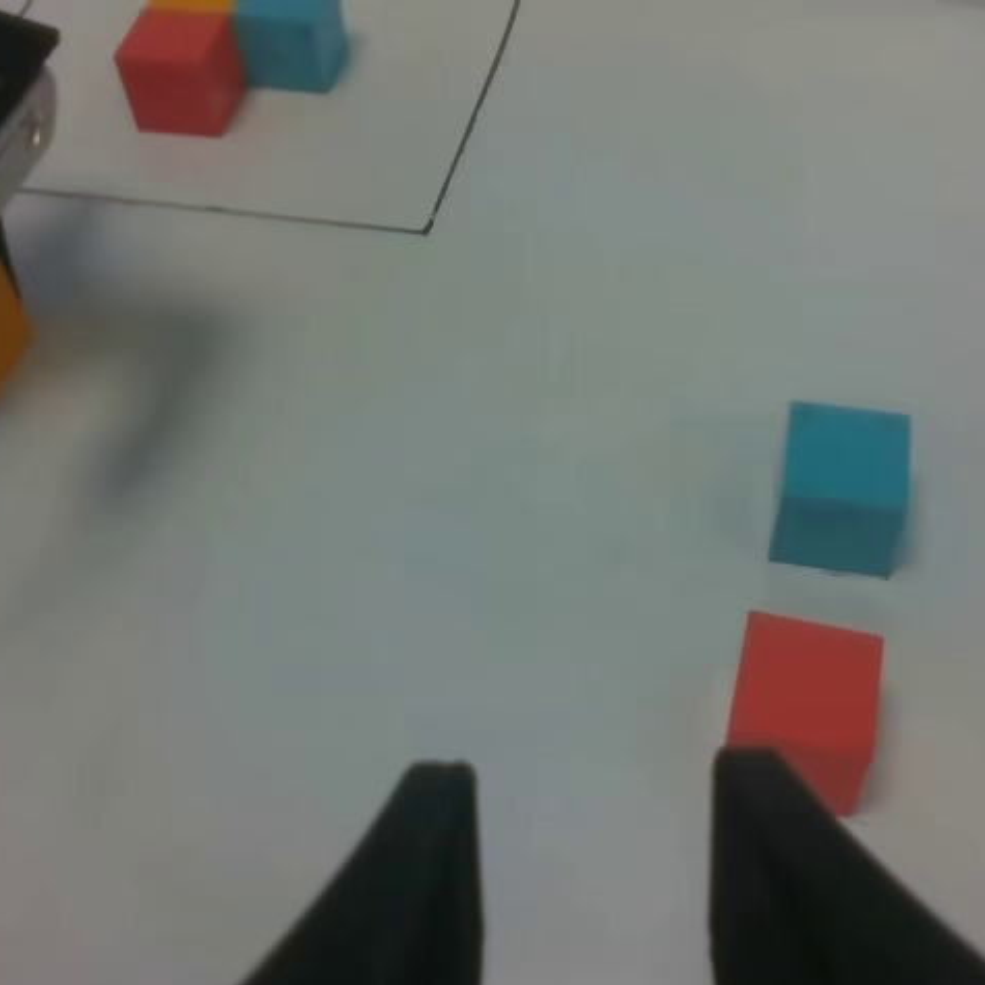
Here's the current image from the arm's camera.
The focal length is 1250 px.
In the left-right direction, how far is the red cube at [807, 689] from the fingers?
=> Right: 0.074 metres
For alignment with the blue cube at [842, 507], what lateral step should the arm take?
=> Right: 0.096 metres
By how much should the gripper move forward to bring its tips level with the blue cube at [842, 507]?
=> 0.271 metres
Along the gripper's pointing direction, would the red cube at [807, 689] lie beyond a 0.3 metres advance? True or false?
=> False
